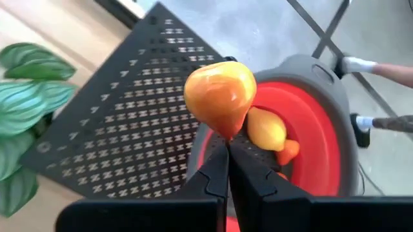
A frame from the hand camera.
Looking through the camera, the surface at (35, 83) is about 20 cm away.
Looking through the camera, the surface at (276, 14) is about 157 cm away.
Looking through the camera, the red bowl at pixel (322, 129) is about 25 cm away.
